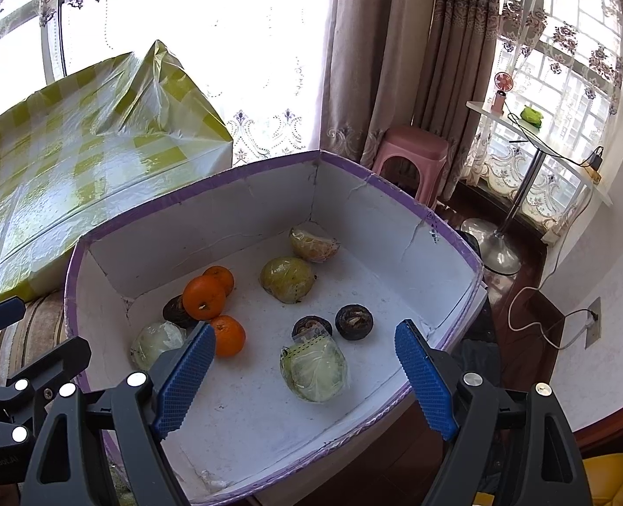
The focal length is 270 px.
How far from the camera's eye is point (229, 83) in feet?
2.57

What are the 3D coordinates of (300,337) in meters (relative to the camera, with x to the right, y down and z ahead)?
(-0.011, 0.081, 0.249)

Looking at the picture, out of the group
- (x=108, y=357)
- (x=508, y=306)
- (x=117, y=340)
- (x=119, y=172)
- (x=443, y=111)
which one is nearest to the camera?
(x=108, y=357)

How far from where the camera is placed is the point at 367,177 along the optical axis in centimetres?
29.6

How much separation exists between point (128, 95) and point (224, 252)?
14.40 inches

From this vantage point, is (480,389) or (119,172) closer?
(480,389)

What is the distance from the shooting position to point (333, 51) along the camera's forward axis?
80.9cm

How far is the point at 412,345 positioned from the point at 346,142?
110.7cm

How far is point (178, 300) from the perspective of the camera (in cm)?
25.6

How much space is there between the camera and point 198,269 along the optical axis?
1.037 feet

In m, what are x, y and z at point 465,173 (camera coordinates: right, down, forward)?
(0.934, -0.479, 1.385)

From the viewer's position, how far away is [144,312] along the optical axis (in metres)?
0.26

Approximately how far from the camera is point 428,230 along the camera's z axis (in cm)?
25.8

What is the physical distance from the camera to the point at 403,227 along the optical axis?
0.931ft

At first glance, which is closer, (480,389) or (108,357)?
(480,389)

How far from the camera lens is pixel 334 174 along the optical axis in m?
0.33

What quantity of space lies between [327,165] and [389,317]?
198mm

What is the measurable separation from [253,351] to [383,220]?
20.3 centimetres

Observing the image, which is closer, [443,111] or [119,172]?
[119,172]

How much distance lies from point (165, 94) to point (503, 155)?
1723 millimetres

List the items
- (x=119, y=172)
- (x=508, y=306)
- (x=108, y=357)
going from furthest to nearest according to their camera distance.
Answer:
(x=508, y=306), (x=119, y=172), (x=108, y=357)

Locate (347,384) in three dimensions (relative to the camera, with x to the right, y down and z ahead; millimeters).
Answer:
(35, 127, 237)

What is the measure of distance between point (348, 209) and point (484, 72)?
1.26 metres
